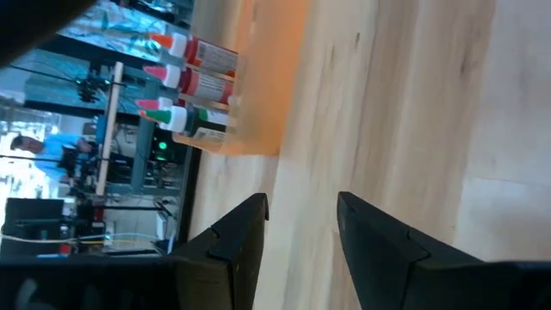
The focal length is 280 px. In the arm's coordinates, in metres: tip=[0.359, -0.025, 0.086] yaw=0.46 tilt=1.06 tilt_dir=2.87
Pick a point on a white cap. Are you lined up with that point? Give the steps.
White cap: pixel (176, 50)
Spot straight below the gripper: (424, 215)
Gap right in the image ~ -0.225 m
Gap up in the image ~ 0.206 m
Image right, in the arm's axes = (cos(yaw), sin(yaw)) = (cos(0.46), sin(0.46)) = (0.896, 0.444)
Image up, in the arm's axes = (-sin(yaw), cos(yaw)) = (-0.444, 0.896)
Move = gap right * image right + gap up * image up = -0.225 * (0.896, 0.444) + 0.206 * (-0.444, 0.896) = (-0.293, 0.085) m
New position = tip + move = (0.359, -0.025) + (-0.293, 0.085) = (0.066, 0.060) m
Distance to move = sqrt((-0.293)**2 + 0.085**2) = 0.305 m
Lined up (within 0.02 m)? 0.305 >= 0.02, so no
